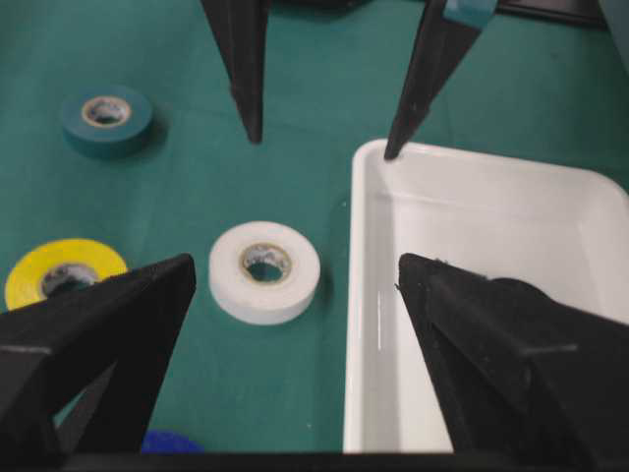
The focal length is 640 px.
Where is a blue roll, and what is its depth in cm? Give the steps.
Pixel: (105, 120)
Edges: (61, 120), (151, 120)
Span in the image = 151 − 61 = 90 px
Real span ≈ 6.9 cm
Depth = focal length × real span / span in the image = 640 × 6.9 / 90 = 49.1 cm
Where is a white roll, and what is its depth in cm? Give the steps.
Pixel: (257, 302)
Edges: (209, 272), (319, 272)
Span in the image = 319 − 209 = 110 px
Real span ≈ 7.5 cm
Depth = focal length × real span / span in the image = 640 × 7.5 / 110 = 43.6 cm
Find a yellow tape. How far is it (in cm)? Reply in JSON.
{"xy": [23, 287], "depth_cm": 39.5}
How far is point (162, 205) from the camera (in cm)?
48.0
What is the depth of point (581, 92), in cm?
67.2
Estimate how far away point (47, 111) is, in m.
0.526
